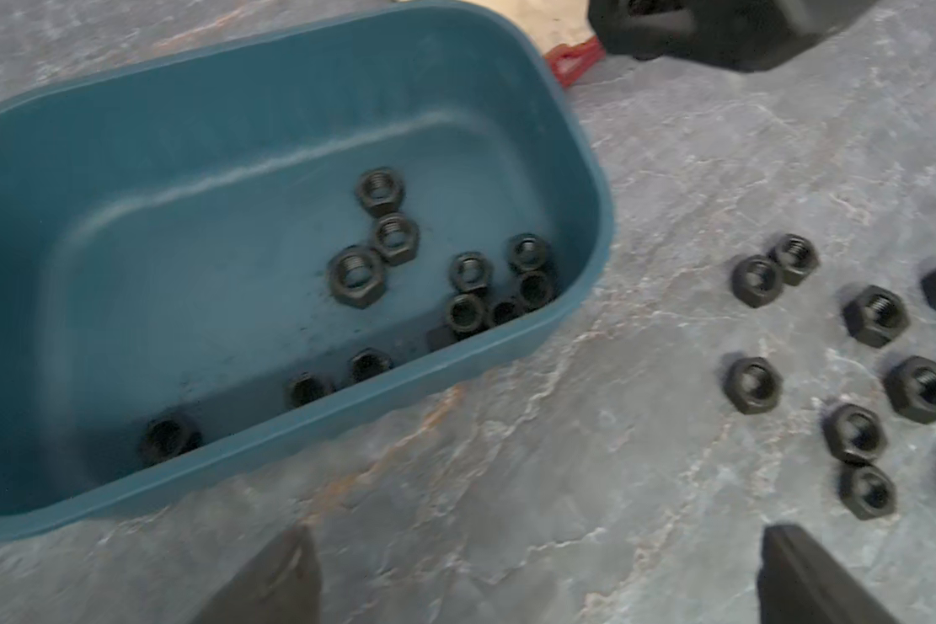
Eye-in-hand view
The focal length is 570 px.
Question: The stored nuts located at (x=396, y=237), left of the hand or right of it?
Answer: Left

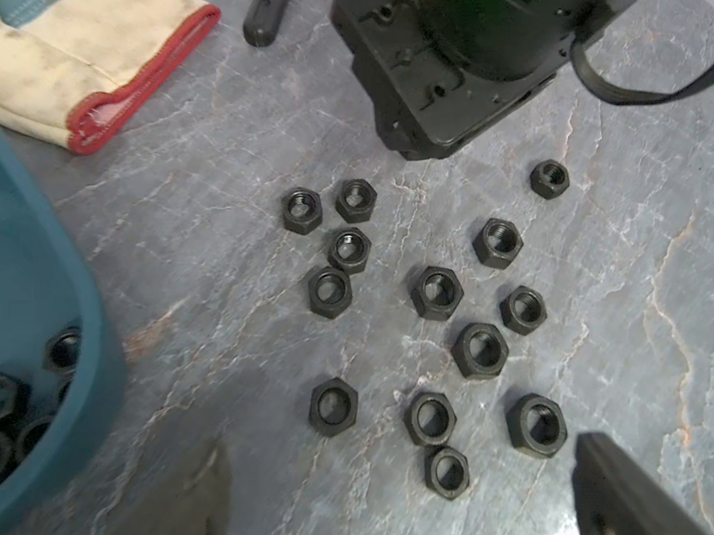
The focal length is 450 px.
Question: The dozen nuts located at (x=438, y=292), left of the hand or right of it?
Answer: Right

